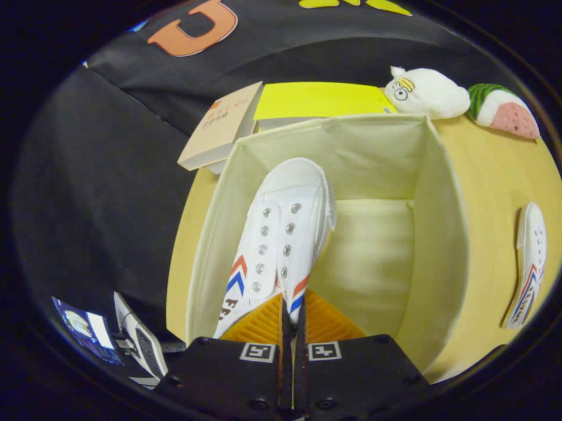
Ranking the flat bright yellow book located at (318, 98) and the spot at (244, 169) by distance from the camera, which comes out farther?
the flat bright yellow book located at (318, 98)
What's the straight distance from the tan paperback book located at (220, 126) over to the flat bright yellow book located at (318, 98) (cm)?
about 19.9 centimeters
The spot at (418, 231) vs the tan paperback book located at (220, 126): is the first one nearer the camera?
yes
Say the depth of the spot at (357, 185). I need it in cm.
about 22.7 centimeters
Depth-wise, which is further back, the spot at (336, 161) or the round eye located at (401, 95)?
the round eye located at (401, 95)
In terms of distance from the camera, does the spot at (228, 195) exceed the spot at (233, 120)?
no
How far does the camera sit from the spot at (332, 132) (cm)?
about 15.3 centimeters
